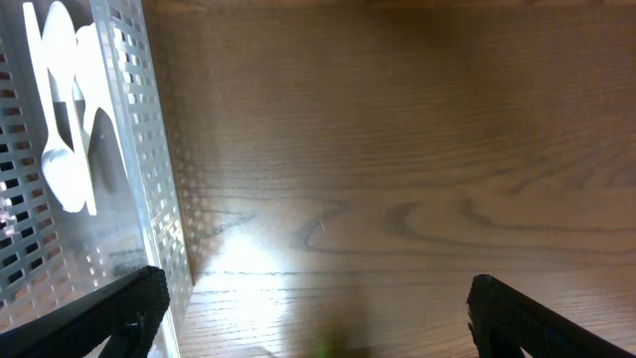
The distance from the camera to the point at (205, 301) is 12.7 inches.
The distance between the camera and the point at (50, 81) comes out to 10.1 inches.
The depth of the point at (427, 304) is 13.8 inches.
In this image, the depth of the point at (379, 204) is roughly 12.6 inches.
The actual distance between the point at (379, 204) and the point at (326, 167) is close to 2.6 inches.
